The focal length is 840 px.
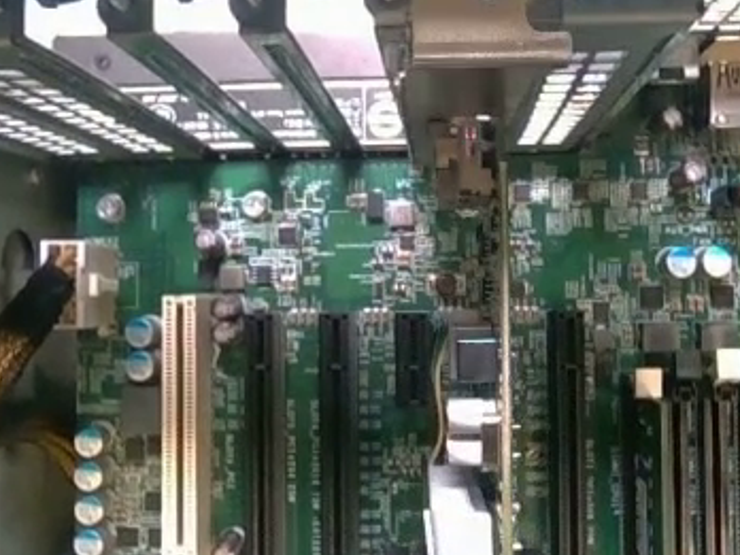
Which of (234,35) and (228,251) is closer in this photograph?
(234,35)

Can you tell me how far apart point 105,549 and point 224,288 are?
78mm

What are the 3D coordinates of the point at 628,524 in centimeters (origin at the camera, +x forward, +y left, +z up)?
(22.3, -6.9, -6.6)

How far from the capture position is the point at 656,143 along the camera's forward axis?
0.225 m

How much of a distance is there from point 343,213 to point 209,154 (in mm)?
40

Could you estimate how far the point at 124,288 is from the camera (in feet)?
0.780

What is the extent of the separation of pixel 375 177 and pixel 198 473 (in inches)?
3.63

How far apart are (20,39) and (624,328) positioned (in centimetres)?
16.4

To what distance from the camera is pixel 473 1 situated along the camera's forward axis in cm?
12.2

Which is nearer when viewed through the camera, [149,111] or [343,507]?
[149,111]

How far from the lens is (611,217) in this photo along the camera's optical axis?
226mm

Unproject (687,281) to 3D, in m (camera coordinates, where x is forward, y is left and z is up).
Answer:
(0.223, -0.086, -0.001)

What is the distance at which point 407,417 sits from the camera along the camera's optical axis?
0.754 ft

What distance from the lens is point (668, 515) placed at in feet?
0.714

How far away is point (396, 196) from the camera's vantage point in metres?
0.232

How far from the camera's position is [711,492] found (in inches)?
8.57

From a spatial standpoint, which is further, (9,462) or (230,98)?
(9,462)

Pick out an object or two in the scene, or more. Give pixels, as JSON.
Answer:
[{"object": "gpu", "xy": [475, 441]}]
